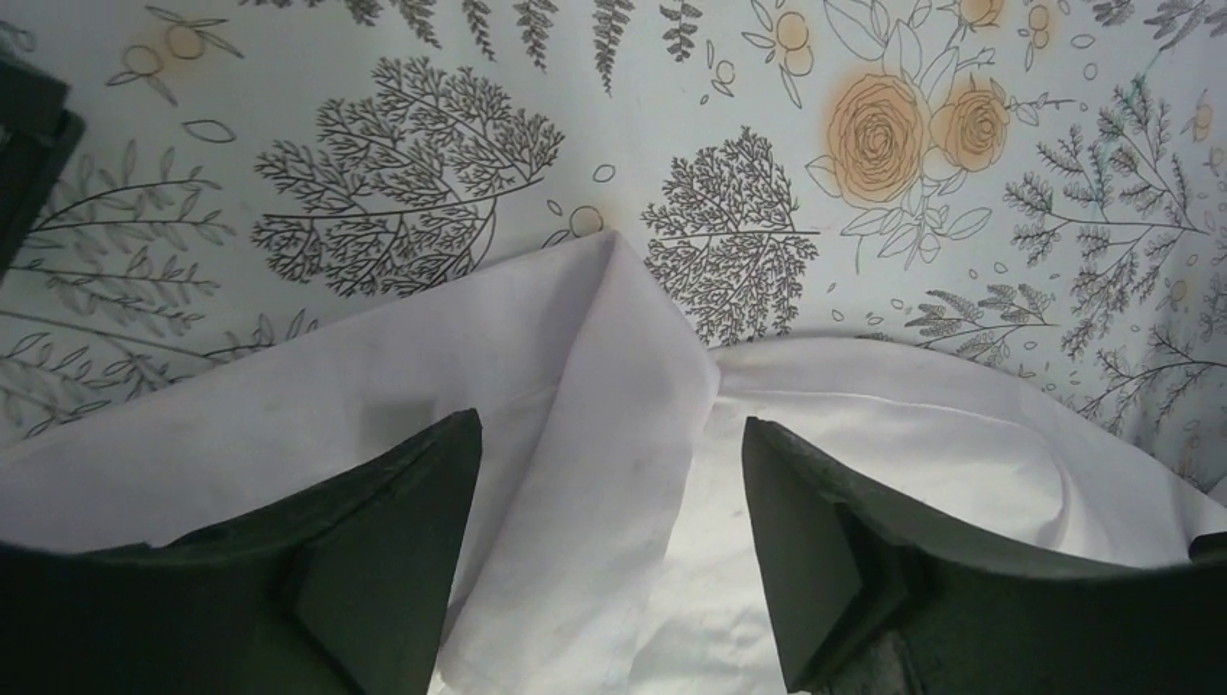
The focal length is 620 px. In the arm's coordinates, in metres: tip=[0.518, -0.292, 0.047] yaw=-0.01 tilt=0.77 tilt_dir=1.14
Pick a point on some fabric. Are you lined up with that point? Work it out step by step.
Fabric: pixel (944, 194)
Where the gripper would land if lowered vertically: (591, 419)
Error right in the picture: about 0.128 m
Error up in the picture: about 0.060 m
Picture right, in the arm's axes = (cos(yaw), sin(yaw)) = (cos(-0.01), sin(-0.01)) = (1.000, -0.010)
Picture up, in the arm's axes = (-sin(yaw), cos(yaw)) = (0.010, 1.000)
Move = error right * picture right + error up * picture up = 0.128 * (1.000, -0.010) + 0.060 * (0.010, 1.000) = (0.129, 0.059) m
New position = tip + move = (0.518, -0.292) + (0.129, 0.059) = (0.647, -0.233) m
Length of the move = sqrt(0.129^2 + 0.059^2) = 0.142 m
Lined up (within 0.02 m)? 0.142 >= 0.02, so no
